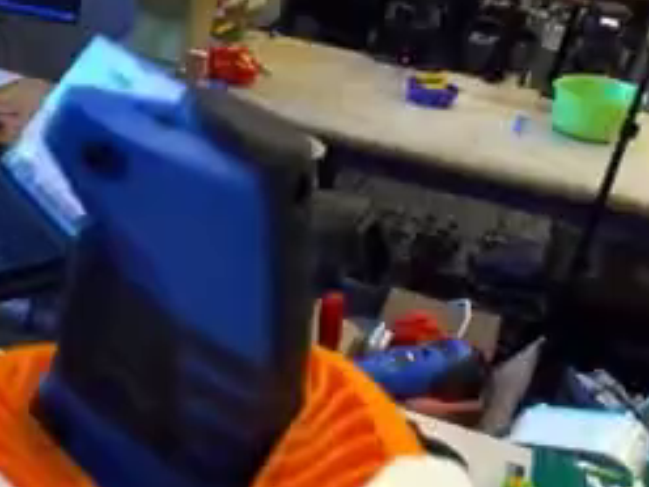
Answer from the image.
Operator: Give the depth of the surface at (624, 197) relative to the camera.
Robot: ~84.8 inches
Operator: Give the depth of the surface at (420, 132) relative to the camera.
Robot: ~91.2 inches
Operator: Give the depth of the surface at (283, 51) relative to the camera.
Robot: ~113.7 inches
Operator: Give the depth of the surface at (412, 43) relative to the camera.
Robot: ~123.0 inches
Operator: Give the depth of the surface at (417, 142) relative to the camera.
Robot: ~88.2 inches
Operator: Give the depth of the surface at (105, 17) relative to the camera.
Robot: ~99.6 inches
